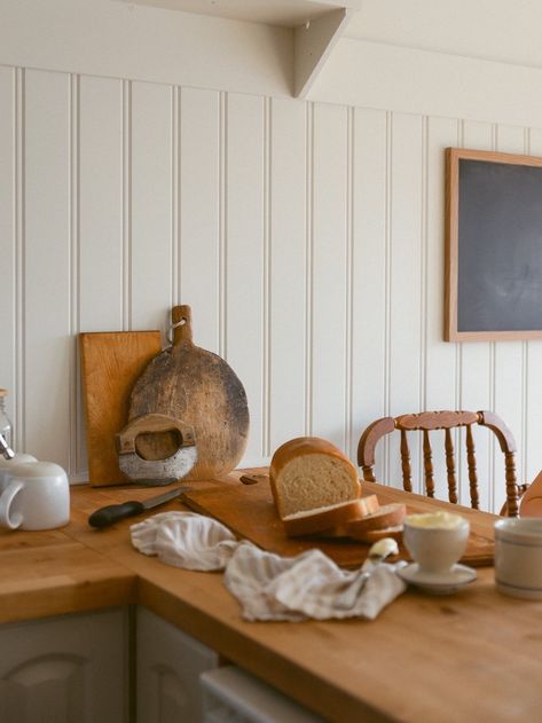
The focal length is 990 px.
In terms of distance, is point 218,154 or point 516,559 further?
point 218,154

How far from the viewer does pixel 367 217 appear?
8.22ft

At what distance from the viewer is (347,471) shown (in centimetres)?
167

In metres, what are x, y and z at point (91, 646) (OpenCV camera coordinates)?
(-0.26, 0.41, 1.41)

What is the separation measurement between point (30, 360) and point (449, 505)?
3.03 feet

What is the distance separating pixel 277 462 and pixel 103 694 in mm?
486

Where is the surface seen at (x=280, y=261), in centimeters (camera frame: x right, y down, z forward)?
(2, -24, 239)

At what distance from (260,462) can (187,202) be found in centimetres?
65

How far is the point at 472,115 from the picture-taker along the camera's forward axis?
2650mm

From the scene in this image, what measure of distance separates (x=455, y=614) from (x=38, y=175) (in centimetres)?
134

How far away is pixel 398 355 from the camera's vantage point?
8.44 feet

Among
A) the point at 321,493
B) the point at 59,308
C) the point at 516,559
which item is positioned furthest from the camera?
the point at 59,308

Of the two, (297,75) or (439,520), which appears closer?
(439,520)

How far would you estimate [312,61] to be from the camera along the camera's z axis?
230cm

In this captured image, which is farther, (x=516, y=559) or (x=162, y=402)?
(x=162, y=402)

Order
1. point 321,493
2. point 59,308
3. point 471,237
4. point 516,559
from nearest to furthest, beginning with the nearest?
point 516,559 < point 321,493 < point 59,308 < point 471,237

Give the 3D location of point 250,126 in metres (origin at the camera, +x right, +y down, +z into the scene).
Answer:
(-0.05, -0.55, 2.33)

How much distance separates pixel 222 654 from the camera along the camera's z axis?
1.21 meters

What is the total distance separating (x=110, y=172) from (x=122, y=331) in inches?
13.8

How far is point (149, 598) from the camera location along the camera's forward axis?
1.37 metres

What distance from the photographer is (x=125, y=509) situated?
171 centimetres

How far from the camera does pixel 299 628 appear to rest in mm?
1159

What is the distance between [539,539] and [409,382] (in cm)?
134
